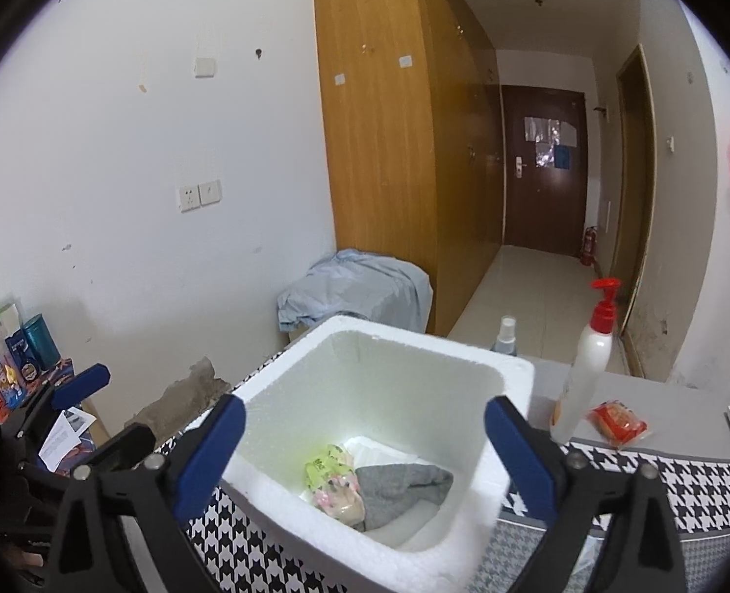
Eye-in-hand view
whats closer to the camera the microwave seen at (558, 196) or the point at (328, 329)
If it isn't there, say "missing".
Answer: missing
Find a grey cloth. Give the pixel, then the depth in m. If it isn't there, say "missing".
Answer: (403, 488), 0.23 m
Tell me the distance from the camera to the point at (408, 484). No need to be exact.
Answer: 0.23 m.
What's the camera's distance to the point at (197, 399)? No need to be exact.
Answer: 1.06 m.
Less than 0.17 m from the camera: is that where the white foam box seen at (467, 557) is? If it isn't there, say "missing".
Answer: Yes.
